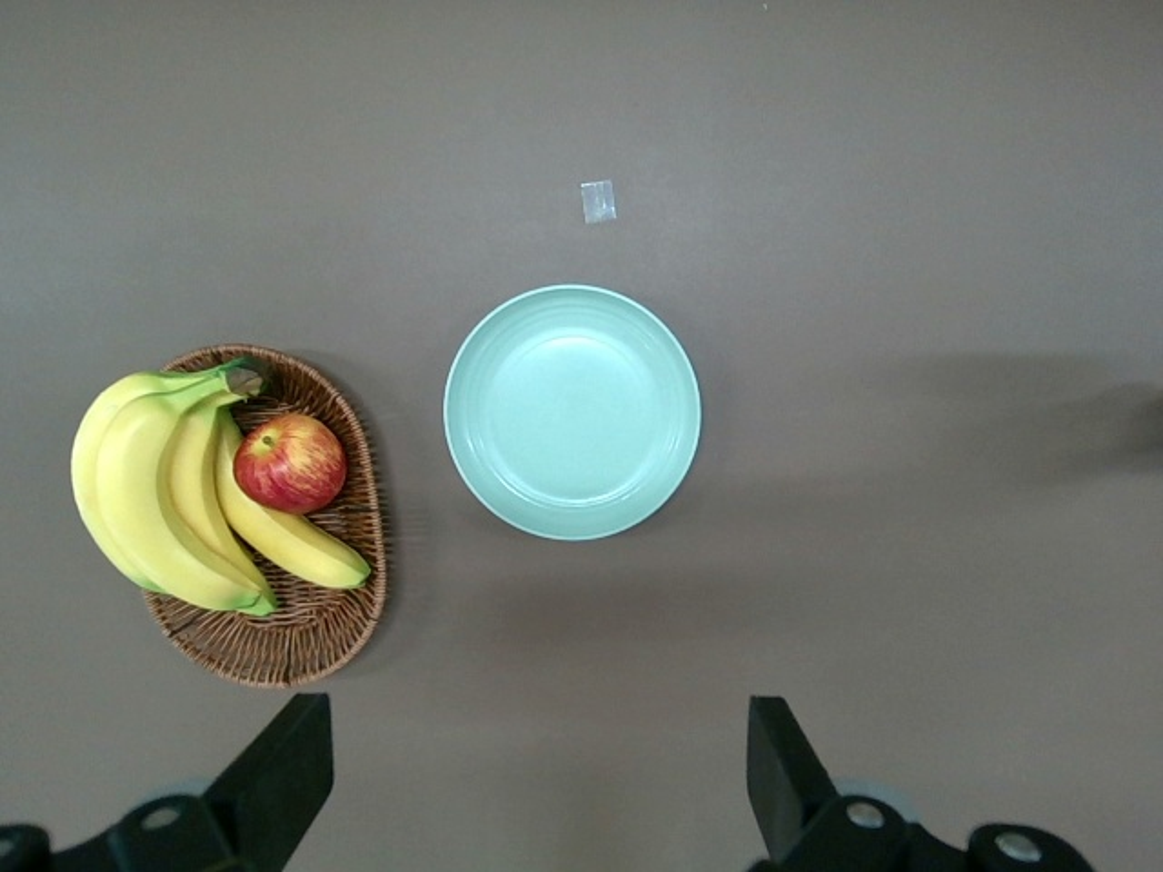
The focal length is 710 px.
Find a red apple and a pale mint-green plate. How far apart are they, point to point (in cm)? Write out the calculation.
Red apple: at (288, 462), depth: about 52.0 cm
Pale mint-green plate: at (571, 391), depth: about 56.0 cm
Offset in the image plane: about 21.6 cm
Depth offset = 56.0 - 52.0 = 4.0 cm
Straight-line distance = sqrt(offset in the image plane^2 + depth offset^2) = sqrt(21.6^2 + 4.0^2) = 22.0 cm
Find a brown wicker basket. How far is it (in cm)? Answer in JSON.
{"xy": [317, 627], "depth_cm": 59.0}
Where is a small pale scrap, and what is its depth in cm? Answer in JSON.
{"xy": [595, 191], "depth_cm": 54.3}
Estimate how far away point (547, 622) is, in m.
0.594
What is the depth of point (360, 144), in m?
0.545
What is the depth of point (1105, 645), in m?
0.577
